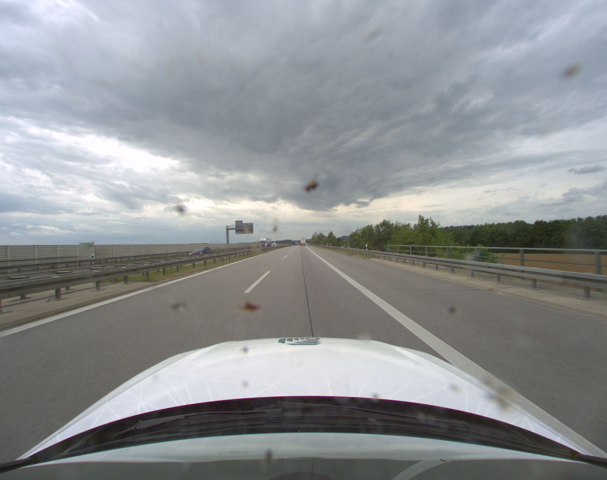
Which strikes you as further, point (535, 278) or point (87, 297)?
point (535, 278)

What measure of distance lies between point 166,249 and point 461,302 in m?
46.5

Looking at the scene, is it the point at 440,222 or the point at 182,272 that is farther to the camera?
the point at 440,222

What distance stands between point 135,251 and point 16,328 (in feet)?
119

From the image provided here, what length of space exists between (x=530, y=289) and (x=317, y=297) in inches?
242

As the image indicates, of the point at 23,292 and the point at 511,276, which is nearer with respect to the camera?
the point at 23,292

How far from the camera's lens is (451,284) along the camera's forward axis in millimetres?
9168

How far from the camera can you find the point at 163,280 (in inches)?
404

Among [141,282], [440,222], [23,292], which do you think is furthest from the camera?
[440,222]

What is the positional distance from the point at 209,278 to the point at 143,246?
3281 cm

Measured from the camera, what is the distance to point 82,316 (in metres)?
5.27

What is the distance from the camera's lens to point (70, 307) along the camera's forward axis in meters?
5.89

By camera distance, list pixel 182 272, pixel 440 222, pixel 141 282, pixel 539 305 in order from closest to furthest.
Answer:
pixel 539 305, pixel 141 282, pixel 182 272, pixel 440 222

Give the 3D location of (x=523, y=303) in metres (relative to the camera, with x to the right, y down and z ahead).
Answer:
(5.26, 1.51, 6.30)

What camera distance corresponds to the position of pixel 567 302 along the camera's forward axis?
6025mm

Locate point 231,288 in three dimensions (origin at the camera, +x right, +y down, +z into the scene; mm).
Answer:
(-2439, 1601, 8489)

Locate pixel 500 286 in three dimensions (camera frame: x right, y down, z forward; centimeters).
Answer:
(612, 143, 817)

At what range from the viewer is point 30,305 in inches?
230

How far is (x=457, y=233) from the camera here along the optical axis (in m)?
25.9

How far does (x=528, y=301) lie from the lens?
6.59 metres

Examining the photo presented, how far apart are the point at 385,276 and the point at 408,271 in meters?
2.61

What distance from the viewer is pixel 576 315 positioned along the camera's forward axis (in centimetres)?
533

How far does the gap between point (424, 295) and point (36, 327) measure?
873 cm
